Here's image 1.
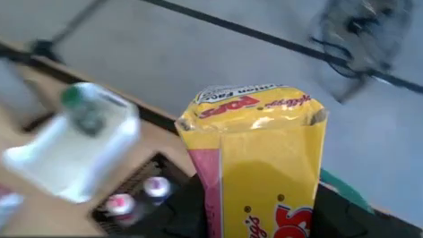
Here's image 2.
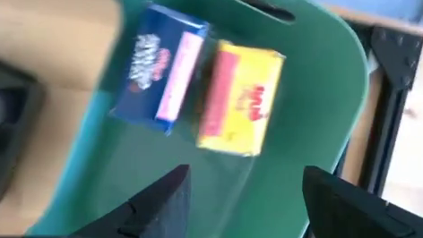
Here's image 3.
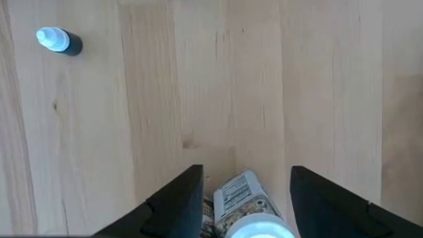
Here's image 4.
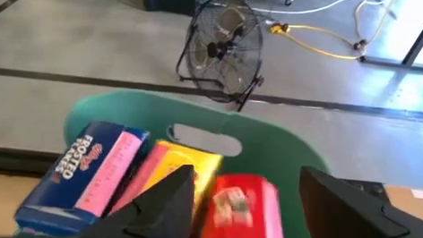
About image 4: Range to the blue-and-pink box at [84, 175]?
Depth: 0.152 metres.
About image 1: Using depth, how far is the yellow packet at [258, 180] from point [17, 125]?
About 0.648 metres, straight-line.
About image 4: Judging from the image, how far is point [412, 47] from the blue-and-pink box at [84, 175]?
I get 2.752 metres.
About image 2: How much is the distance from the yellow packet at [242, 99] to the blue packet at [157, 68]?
Around 0.056 metres.
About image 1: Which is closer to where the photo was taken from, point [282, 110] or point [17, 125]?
Going with point [282, 110].
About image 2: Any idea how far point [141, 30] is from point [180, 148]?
The distance is about 0.157 metres.
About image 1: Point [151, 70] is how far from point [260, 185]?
Approximately 1.823 metres.
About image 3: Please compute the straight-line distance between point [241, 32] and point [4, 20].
Straight line: 0.205 metres.
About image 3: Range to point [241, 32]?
I'd say 0.261 metres.
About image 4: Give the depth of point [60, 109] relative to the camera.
Looks like 1.601 metres.
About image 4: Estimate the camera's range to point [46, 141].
Roughly 1.425 metres from the viewpoint.
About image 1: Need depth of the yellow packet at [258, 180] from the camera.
Roughly 0.074 metres.
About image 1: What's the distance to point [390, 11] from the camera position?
Somewhere near 1.404 metres.
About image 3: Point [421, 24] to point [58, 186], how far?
My estimate is 0.366 metres.
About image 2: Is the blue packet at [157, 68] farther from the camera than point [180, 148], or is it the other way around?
Probably point [180, 148].
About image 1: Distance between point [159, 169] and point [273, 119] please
About 0.462 metres.
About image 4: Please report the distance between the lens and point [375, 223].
It's about 0.062 metres away.
